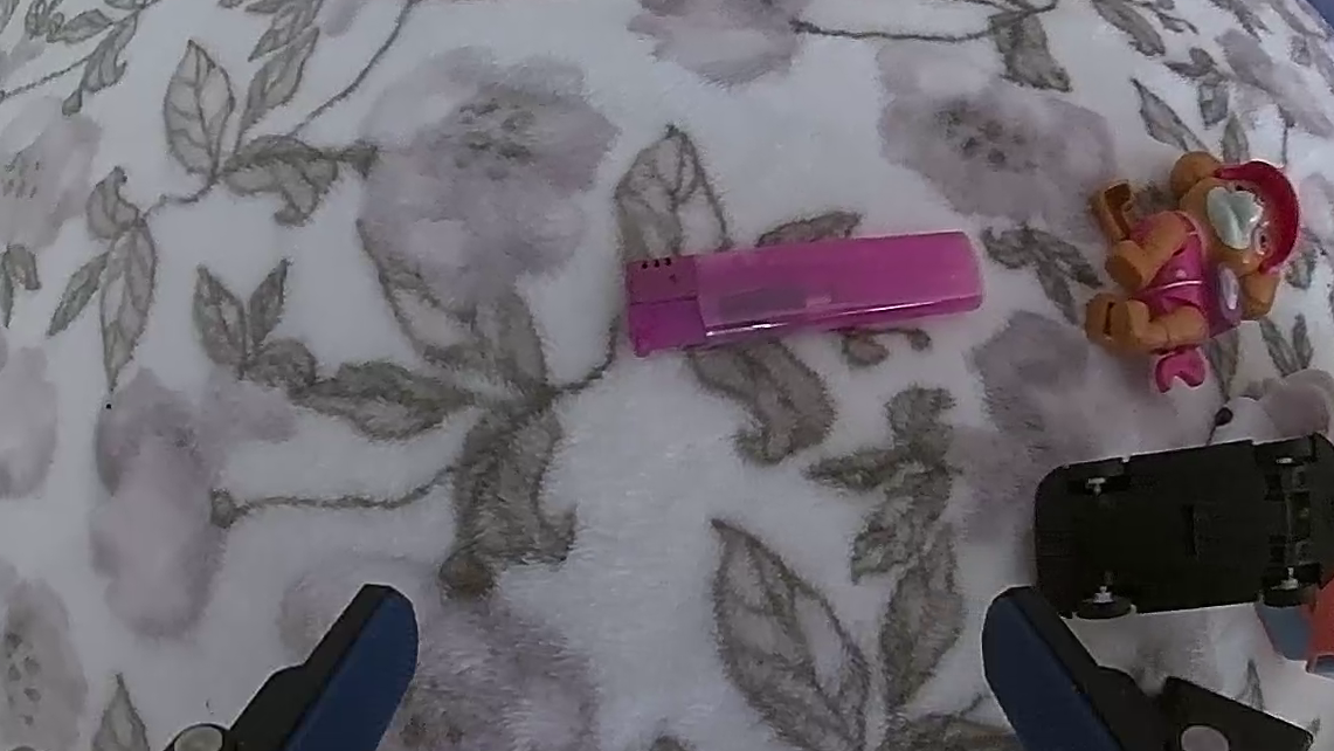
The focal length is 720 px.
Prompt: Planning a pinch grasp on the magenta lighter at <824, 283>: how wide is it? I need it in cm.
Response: It measures about 1.9 cm.

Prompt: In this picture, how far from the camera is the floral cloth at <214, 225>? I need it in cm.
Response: Roughly 15.3 cm from the viewpoint.

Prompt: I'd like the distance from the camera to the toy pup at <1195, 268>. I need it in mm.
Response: Depth: 148 mm.

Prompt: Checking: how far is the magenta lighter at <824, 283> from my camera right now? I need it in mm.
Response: 152 mm or so.

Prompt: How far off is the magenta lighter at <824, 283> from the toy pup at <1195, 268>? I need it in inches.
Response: Straight line: 3.9 in.

